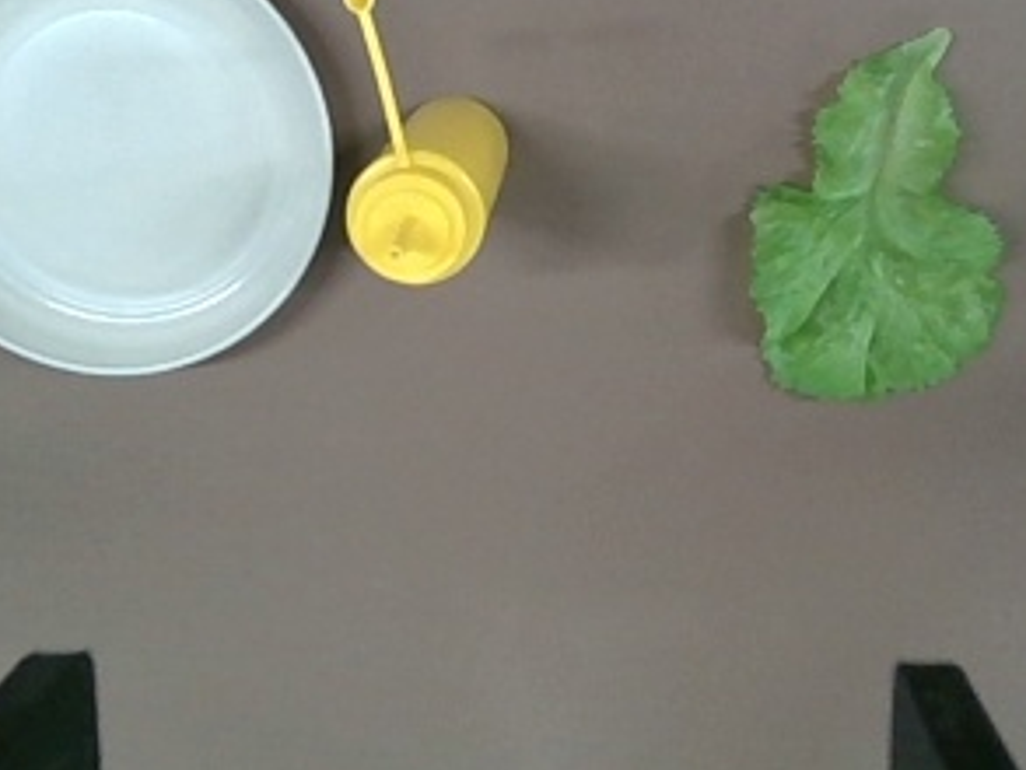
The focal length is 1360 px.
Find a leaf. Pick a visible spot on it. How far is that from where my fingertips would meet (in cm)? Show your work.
Where the fingertips would meet: at (507, 695), depth ~ 16.4 cm
Leaf: at (873, 267), depth ~ 59.9 cm
Ahead = object depth - fingertip depth = 59.9 - 16.4 = 43.5 cm
Right of the fingertips ~ 13.3 cm
Down from the fingertips ~ -3.1 cm
Total distance = sqrt(ahead**2 + right**2 + down**2) = sqrt(43.5**2 + 13.3**2 + (-3.1)**2) = 45.6 cm
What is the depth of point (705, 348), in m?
0.623
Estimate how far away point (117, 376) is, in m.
0.625
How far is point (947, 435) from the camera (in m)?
0.633
